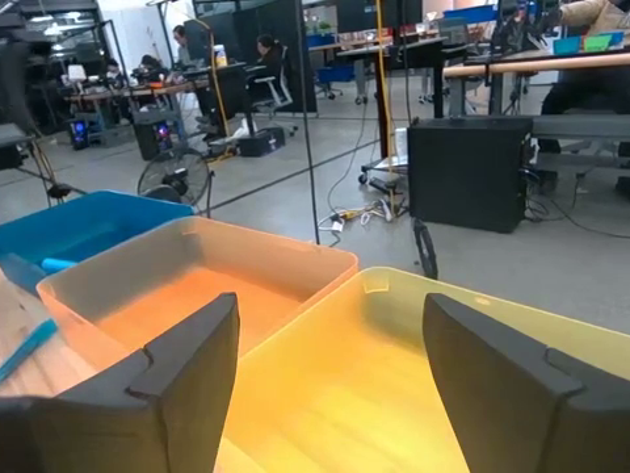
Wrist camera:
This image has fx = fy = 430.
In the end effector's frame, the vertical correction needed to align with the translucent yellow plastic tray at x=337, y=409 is 16 cm down.
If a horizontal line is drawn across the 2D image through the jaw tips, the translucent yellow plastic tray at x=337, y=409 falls below it.
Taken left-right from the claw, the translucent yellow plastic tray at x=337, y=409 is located 2 cm right.
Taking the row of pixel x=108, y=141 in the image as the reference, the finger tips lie below it.
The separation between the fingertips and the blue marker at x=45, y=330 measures 43 cm.
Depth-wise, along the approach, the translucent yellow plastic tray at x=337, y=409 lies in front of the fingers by 14 cm.
